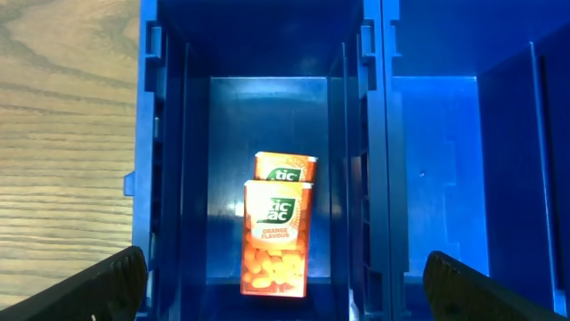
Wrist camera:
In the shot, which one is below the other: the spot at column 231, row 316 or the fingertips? the spot at column 231, row 316
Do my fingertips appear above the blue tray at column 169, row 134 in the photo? no
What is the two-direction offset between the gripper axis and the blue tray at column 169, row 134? left 2.1 in; up 1.1 in
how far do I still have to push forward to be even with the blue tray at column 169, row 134 1.9 in
